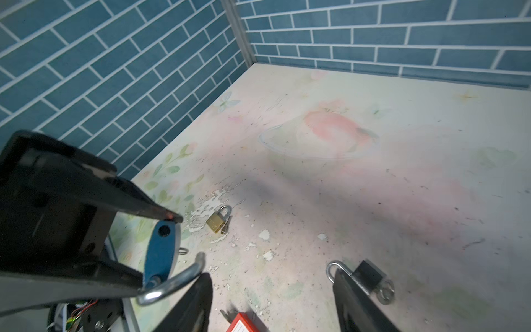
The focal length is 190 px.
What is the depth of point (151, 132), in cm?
63.8
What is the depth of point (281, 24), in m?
0.591
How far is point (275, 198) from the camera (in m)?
0.373
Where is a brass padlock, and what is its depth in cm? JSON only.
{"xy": [218, 220], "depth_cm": 37.8}
